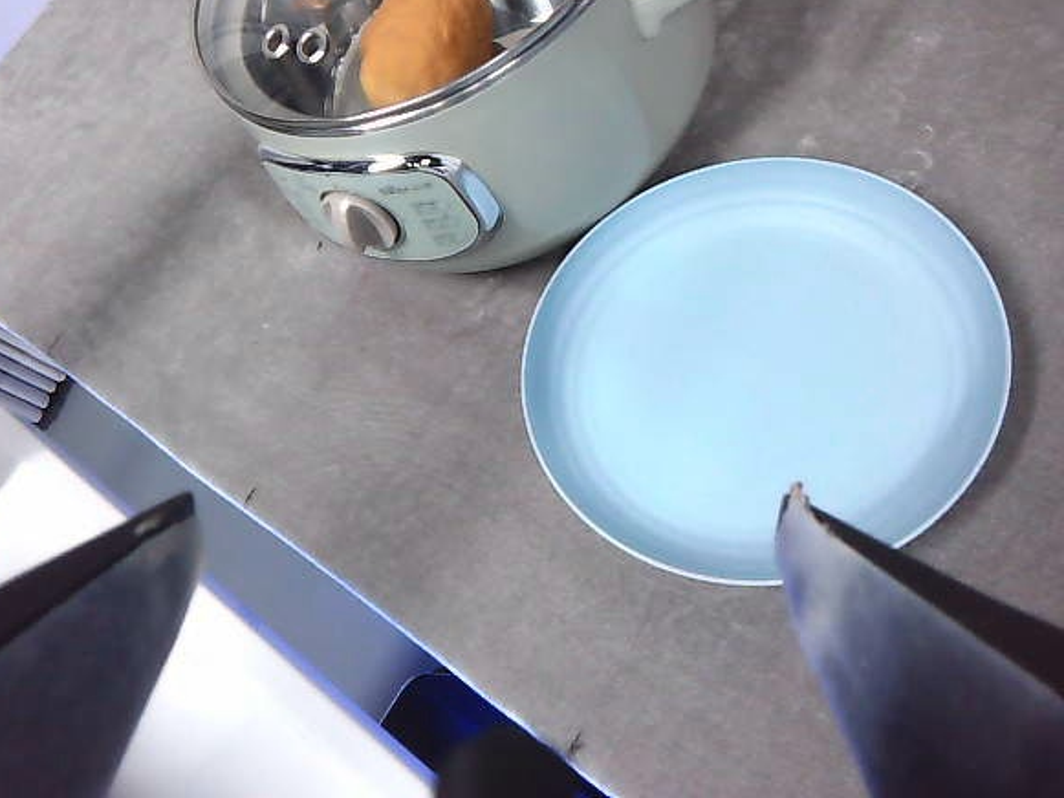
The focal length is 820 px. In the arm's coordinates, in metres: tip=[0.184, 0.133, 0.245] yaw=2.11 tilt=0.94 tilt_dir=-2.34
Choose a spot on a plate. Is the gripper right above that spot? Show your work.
Plate: at (773, 323)
Going straight down, the gripper lands at: (687, 708)
Gap right in the image ~ 0.058 m
Gap up in the image ~ 0.160 m
Image right, in the arm's axes = (cos(yaw), sin(yaw)) = (cos(2.11), sin(2.11)) = (-0.513, 0.858)
Image up, in the arm's axes = (-sin(yaw), cos(yaw)) = (-0.858, -0.513)
Move = gap right * image right + gap up * image up = 0.058 * (-0.513, 0.858) + 0.160 * (-0.858, -0.513) = (-0.167, -0.032) m
Target = tip + move = (0.184, 0.133) + (-0.167, -0.032) = (0.017, 0.101) m
Length of the move = sqrt((-0.167)**2 + (-0.032)**2) = 0.170 m
Lined up (within 0.02 m)? 0.170 >= 0.02, so no
